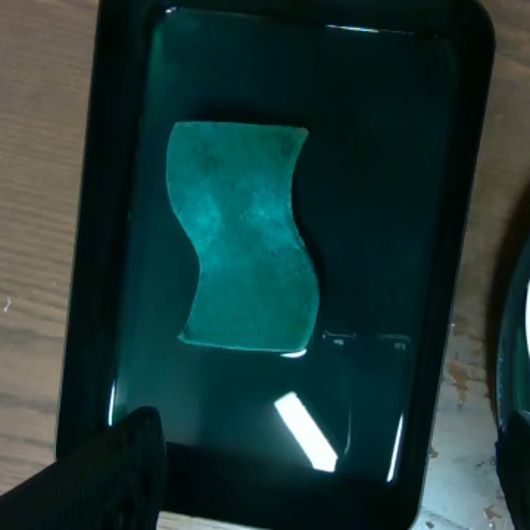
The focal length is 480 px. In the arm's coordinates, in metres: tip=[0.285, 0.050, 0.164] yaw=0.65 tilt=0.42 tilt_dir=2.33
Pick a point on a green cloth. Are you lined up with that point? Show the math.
Green cloth: at (243, 237)
Spot straight below the gripper: (346, 313)
Gap right in the image ~ -0.052 m
Gap up in the image ~ 0.042 m
Image right, in the arm's axes = (cos(yaw), sin(yaw)) = (cos(0.65), sin(0.65)) = (0.796, 0.605)
Image up, in the arm's axes = (-sin(yaw), cos(yaw)) = (-0.605, 0.796)
Move = gap right * image right + gap up * image up = -0.052 * (0.796, 0.605) + 0.042 * (-0.605, 0.796) = (-0.067, 0.002) m
New position = tip + move = (0.285, 0.050) + (-0.067, 0.002) = (0.218, 0.052) m
Distance to move = sqrt((-0.067)**2 + 0.002**2) = 0.067 m
Lined up (within 0.02 m)? 0.067 >= 0.02, so no
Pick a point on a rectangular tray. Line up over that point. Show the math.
Rectangular tray: at (446, 221)
Spot straight below the gripper: (346, 313)
Gap right in the image ~ 0.054 m
Gap up in the image ~ 0.052 m
Image right, in the arm's axes = (cos(yaw), sin(yaw)) = (cos(0.65), sin(0.65)) = (0.796, 0.605)
Image up, in the arm's axes = (-sin(yaw), cos(yaw)) = (-0.605, 0.796)
Move = gap right * image right + gap up * image up = 0.054 * (0.796, 0.605) + 0.052 * (-0.605, 0.796) = (0.012, 0.074) m
New position = tip + move = (0.285, 0.050) + (0.012, 0.074) = (0.297, 0.124) m
Distance to move = sqrt(0.012**2 + 0.074**2) = 0.075 m
Already lined up (within 0.02 m)? 0.075 >= 0.02, so no
